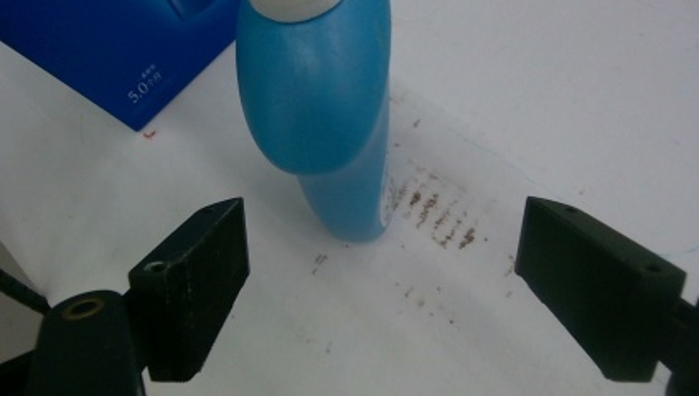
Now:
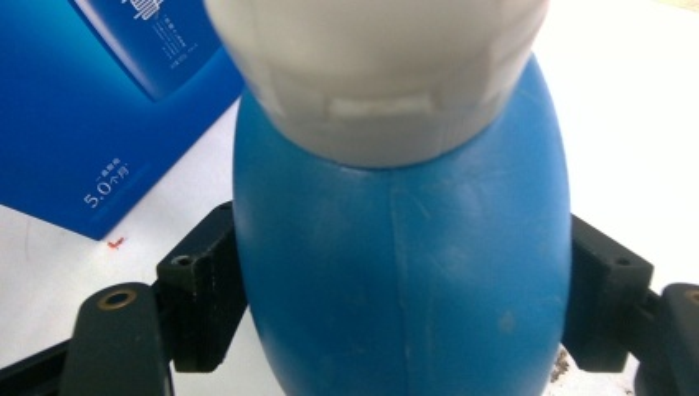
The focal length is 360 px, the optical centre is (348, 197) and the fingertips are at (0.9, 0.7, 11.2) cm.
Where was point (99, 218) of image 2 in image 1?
[138, 112]
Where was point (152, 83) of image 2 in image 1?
[182, 5]
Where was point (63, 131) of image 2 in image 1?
[116, 36]
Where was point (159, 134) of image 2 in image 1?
[185, 48]
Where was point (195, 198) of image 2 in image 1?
[211, 104]
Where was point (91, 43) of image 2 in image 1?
out of view
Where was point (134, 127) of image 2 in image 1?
[167, 40]
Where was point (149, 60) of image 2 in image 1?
out of view
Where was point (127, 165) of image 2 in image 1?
[160, 71]
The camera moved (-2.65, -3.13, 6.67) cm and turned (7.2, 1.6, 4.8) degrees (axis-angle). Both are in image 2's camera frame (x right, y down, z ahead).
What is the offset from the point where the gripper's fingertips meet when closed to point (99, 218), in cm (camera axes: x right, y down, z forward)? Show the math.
Match in image 1: (138, 112)
Lens distortion: small
Without the rotation = (138, 112) rotated by (-7.2, -1.6, -4.8) degrees = (124, 176)
Disparity in y = 176 - 218 = -42 px
Pixels from centre = 176 - 197 = -21 px
Depth = (focal length * move down - pixels from centre * move ahead) / disparity = (360 * (-3.13) - (-21) * 6.67) / (-42) = (-1126.8 - (-140.07)) / (-42) = -986.73 / (-42) = 23.5 cm
Right of the camera ~ -16.4 cm
Down from the camera ~ 1.4 cm
From the fingertips = (right, down, depth) - fingertips = (-16.4, 1.4, 23.5) - (0.9, 0.7, 11.2) = (-17.3, 0.7, 12.3) cm
If I closed now, would that point be between the fingertips? no
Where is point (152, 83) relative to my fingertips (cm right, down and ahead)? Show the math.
Match in image 1: (182, 5)
Lens distortion: small, but the shift is too small to rely on once the turn is undone
Depth ~ 21.0 cm
Right of the camera ~ -11.6 cm
Down from the camera ~ -6.7 cm
From the fingertips = (right, down, depth) - fingertips = (-11.6, -6.7, 21.0) - (0.9, 0.7, 11.2) = (-12.5, -7.4, 9.8) cm
If I closed now, would that point be between the fingertips? no
